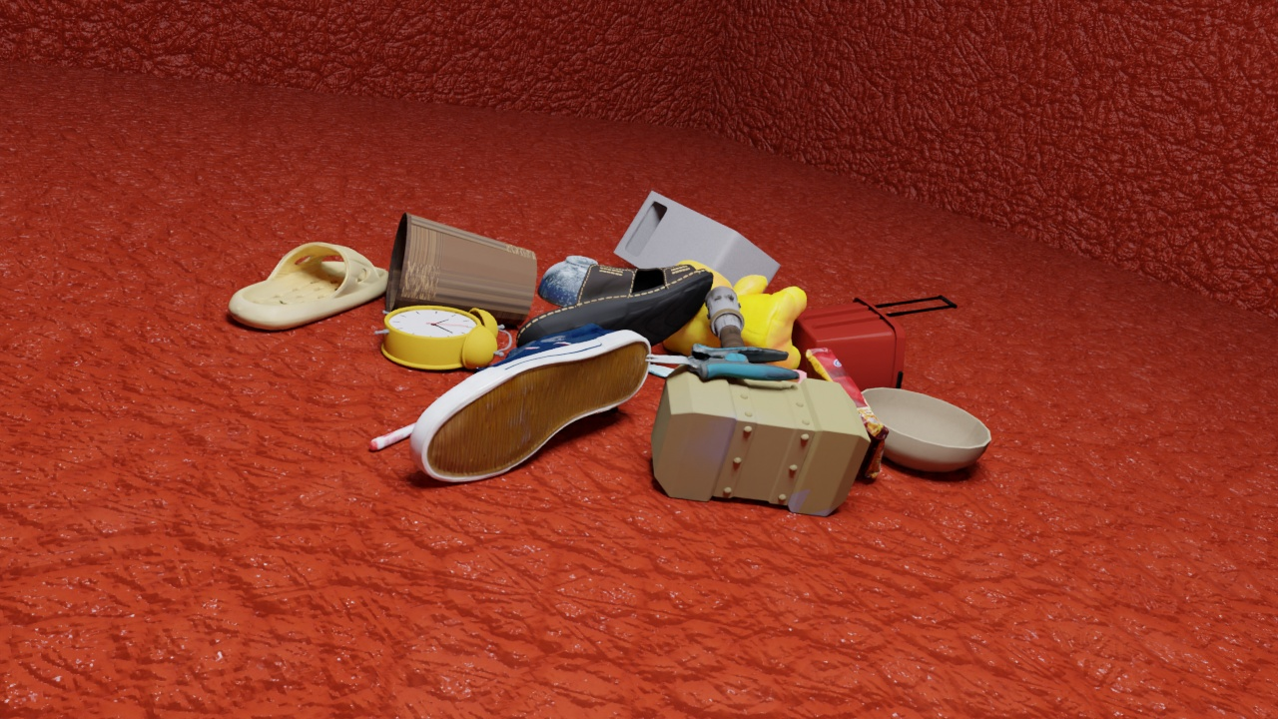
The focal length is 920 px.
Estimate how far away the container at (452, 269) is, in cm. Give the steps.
Edge pixels: (390, 260), (535, 282)
Actual size across the line of sight: about 18.7 cm
Apparent size = sqrt((535 - 390)^2 + (282 - 260)^2) = 147 px
Depth = focal length * actual size / apparent size = 920 * 18.7 / 147 = 117.0 cm
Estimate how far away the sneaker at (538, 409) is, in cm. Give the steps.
Edge pixels: (417, 465), (638, 334)
Actual size across the line of sight: about 25.2 cm
Apparent size = sqrt((638 - 417)^2 + (465 - 334)^2) = 257 px
Depth = focal length * actual size / apparent size = 920 * 25.2 / 257 = 90.2 cm
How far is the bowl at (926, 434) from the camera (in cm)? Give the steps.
Edge pixels: (866, 402), (991, 433)
Actual size across the line of sight: about 14.6 cm
Apparent size = sqrt((991 - 866)^2 + (433 - 402)^2) = 129 px
Depth = focal length * actual size / apparent size = 920 * 14.6 / 129 = 104.1 cm
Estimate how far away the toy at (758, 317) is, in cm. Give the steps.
Edge pixels: (662, 342), (800, 361)
Actual size across the line of sight: about 17.7 cm
Apparent size = sqrt((800 - 662)^2 + (361 - 342)^2) = 139 px
Depth = focal length * actual size / apparent size = 920 * 17.7 / 139 = 117.2 cm
